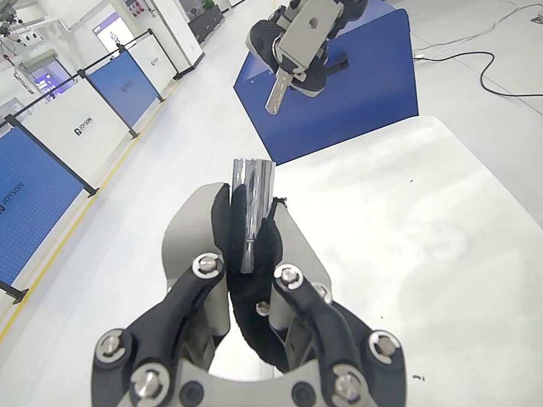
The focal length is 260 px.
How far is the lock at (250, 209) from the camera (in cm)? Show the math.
Physical span: about 5.0 cm
Opposite edges: (245, 273), (255, 159)
Apparent span = sqrt((255 - 245)^2 + (273 - 159)^2) = 114 px
Distance from the camera = focal length * physical span / apparent span = 260 * 5.0 / 114 = 11.4 cm
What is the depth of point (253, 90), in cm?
65.5
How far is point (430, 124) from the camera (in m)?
0.546
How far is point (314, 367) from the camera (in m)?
0.065
